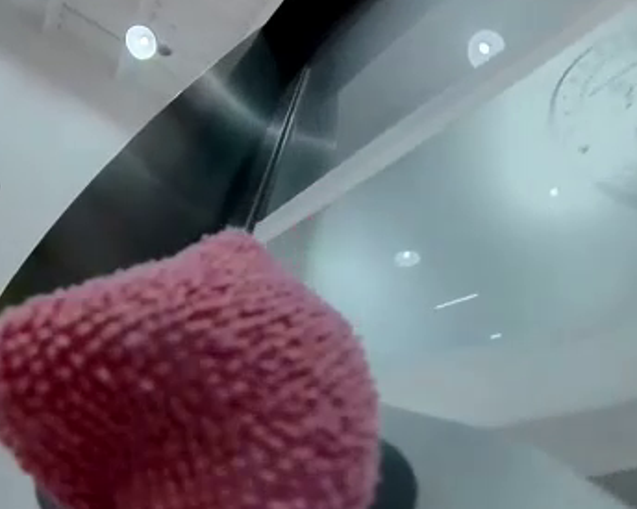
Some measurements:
**Question:** Depth-wise, which is further back, the point at [186, 167] or the point at [91, 254]?
**Answer:** point at [186, 167]

**Question:** How far is the point at [241, 60] from where the picture was taken (centimeters)? No need to be exact. Number only.
**Answer:** 69

**Question:** So which is further, the point at [47, 210] or the point at [280, 245]?
**Answer:** point at [47, 210]

**Question:** Now find how far the point at [280, 245] is from the point at [241, 60]. Report lengths in centimeters. No need to be exact. Number only.
**Answer:** 71

**Question:** Distance, the point at [69, 282] to the point at [91, 254] (centimeters)? No need to be exact. Number only.
**Answer:** 5

**Question:** Camera distance of the point at [69, 282] (centimeters)? No need to be exact. Number only.
**Answer:** 24

**Question:** What is the depth value of the point at [315, 200] (centimeters)? No need to be exact. Number only.
**Answer:** 29

